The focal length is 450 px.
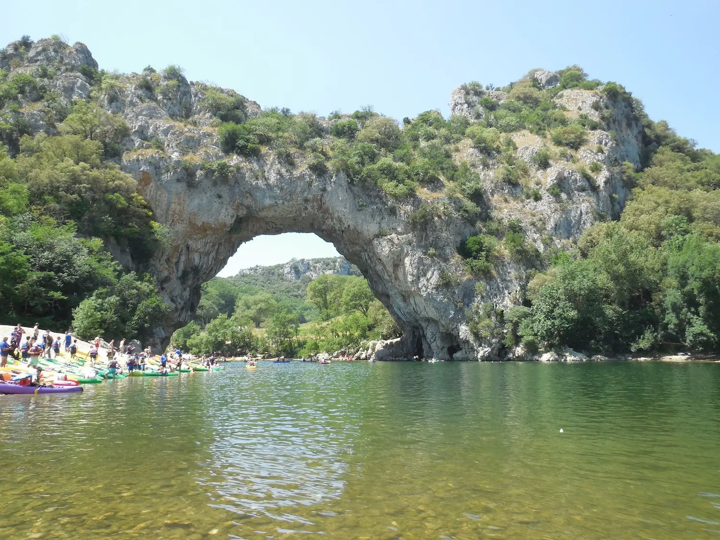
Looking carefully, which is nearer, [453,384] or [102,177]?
[453,384]

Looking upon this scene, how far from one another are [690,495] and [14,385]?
17.7 m

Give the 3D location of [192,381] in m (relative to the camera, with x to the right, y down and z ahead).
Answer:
(-8.77, 5.82, 23.62)

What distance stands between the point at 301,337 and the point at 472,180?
126 ft

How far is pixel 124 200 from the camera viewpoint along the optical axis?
1448 inches

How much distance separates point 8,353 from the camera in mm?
17609

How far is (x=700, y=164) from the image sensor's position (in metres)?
55.7

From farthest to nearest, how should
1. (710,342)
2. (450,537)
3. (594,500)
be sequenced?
(710,342) → (594,500) → (450,537)

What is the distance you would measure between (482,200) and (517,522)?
48642mm

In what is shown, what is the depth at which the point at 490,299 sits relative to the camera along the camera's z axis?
45062 mm

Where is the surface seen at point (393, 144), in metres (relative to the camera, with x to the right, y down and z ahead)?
(4.12, -15.29, 54.97)

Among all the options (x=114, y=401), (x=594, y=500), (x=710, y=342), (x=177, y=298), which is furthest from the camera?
(x=177, y=298)

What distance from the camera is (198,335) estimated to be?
74188 mm

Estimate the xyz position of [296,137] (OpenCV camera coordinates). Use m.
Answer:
(-6.78, -14.13, 48.22)

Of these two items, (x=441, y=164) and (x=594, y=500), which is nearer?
(x=594, y=500)

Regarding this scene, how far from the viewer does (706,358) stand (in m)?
34.0

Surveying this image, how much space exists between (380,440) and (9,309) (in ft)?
85.4

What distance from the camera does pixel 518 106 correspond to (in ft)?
222

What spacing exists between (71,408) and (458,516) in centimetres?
1151

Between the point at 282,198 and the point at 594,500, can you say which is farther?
the point at 282,198

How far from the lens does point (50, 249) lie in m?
27.9

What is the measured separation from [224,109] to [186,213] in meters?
14.0

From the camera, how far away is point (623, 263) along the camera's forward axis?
3838 cm
